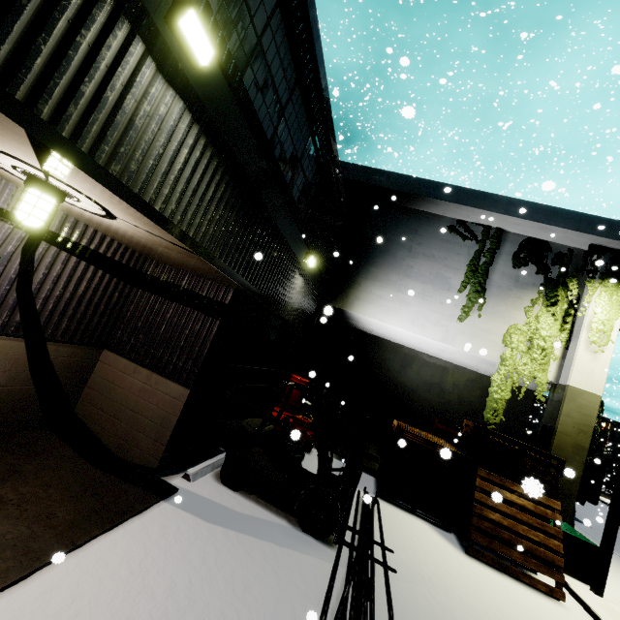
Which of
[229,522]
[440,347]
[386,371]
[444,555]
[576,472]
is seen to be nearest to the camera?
[229,522]

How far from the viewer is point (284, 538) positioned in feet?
16.3

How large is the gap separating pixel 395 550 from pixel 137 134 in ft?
25.4

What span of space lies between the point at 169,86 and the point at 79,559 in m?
4.94

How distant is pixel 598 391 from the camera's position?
9.80m

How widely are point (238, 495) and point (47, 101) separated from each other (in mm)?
6051

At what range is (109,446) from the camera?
540 centimetres

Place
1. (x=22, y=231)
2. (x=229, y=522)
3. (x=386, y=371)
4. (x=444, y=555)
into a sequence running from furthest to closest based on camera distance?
(x=386, y=371) → (x=444, y=555) → (x=229, y=522) → (x=22, y=231)

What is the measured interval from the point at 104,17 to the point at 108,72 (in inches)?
13.5

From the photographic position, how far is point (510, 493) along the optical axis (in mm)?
7684

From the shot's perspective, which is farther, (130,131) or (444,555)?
(444,555)

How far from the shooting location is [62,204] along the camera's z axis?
3.86 m

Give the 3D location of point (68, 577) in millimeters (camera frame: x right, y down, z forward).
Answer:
(-2342, 2596, 3004)

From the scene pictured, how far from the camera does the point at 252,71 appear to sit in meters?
4.35

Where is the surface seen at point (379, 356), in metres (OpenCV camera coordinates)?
(3.51, 2.38, 15.70)

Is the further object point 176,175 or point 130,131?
point 176,175

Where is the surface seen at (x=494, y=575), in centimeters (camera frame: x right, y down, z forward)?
(392, 564, 658)

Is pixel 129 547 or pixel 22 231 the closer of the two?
pixel 129 547

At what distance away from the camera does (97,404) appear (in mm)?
5625

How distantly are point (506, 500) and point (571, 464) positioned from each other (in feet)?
11.2

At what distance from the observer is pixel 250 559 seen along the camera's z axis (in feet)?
13.8

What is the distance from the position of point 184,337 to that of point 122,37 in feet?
13.6

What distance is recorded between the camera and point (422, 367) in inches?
598
